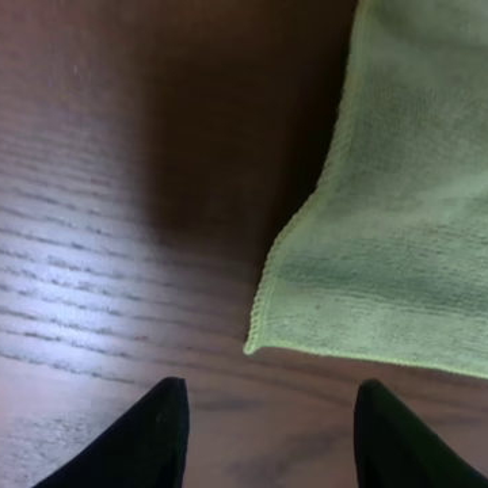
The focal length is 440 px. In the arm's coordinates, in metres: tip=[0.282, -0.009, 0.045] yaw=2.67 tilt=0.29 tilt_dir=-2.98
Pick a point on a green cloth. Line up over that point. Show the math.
Green cloth: at (485, 251)
Where the gripper would land: (223, 295)
Offset right in the picture ~ 0.101 m
Offset up in the picture ~ 0.010 m
Picture right, in the arm's axes = (cos(yaw), sin(yaw)) = (cos(2.67), sin(2.67)) = (-0.891, 0.454)
Picture up, in the arm's axes = (-sin(yaw), cos(yaw)) = (-0.454, -0.891)
Move = offset right * picture right + offset up * picture up = 0.101 * (-0.891, 0.454) + 0.010 * (-0.454, -0.891) = (-0.095, 0.037) m
Goal = tip + move = (0.282, -0.009) + (-0.095, 0.037) = (0.187, 0.028) m
Length of the move = sqrt((-0.095)**2 + 0.037**2) = 0.102 m
Lined up before moving (within 0.02 m)? 0.102 >= 0.02, so no
